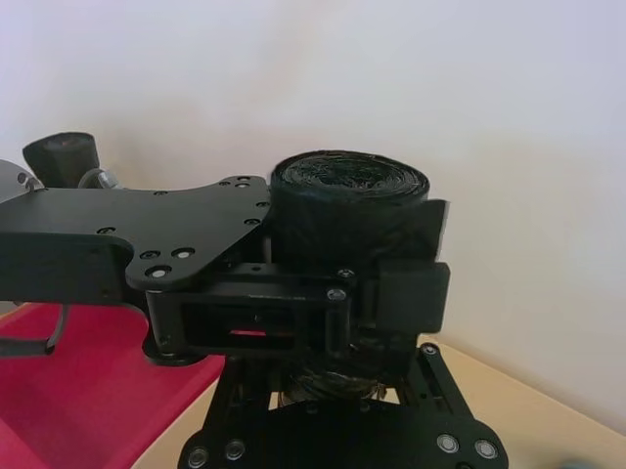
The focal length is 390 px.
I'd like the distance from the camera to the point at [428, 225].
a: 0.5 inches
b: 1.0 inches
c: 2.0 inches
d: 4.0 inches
d

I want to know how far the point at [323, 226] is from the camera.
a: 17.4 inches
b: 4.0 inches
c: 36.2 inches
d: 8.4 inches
b

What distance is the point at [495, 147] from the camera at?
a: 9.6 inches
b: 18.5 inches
a

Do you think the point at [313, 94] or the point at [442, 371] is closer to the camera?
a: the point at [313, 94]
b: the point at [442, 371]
b

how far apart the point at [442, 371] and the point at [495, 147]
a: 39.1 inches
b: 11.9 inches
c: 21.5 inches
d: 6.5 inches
d

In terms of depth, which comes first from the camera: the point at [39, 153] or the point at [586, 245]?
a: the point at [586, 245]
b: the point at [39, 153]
a

